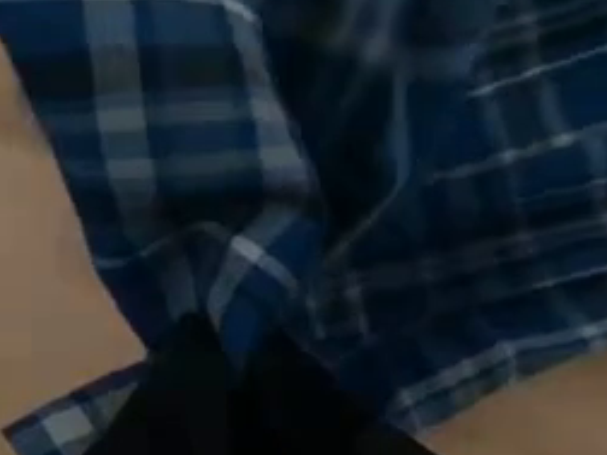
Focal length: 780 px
Q1. What is the depth value of the surface at (x=408, y=246)?
Options: 48 mm | 88 mm | 161 mm | 294 mm
A1. 294 mm

Q2. Let me know the depth of the surface at (x=494, y=150).
Options: 293 mm | 168 mm
A2. 293 mm

Q3. Where along the depth axis is the surface at (x=470, y=297), counting from the camera?
Options: 296 mm | 177 mm
A3. 296 mm

Q4. Is the surface at (x=499, y=241) out past 100 mm from the camera?
Options: No | Yes
A4. Yes

Q5. Checking: how far is the surface at (x=603, y=412) from my camera right now?
Options: 295 mm | 993 mm | 542 mm
A5. 295 mm

Q6. Tell me the distance from the camera to the surface at (x=504, y=3).
Options: 159 mm | 292 mm | 86 mm
A6. 292 mm

Q7. What's the range from the camera to the surface at (x=230, y=335)?
Options: 187 mm | 97 mm
A7. 97 mm

Q8. Please give distance of the surface at (x=603, y=412) from the surface at (x=470, y=297).
Options: 29 mm | 7 mm | 59 mm | 15 mm
A8. 59 mm

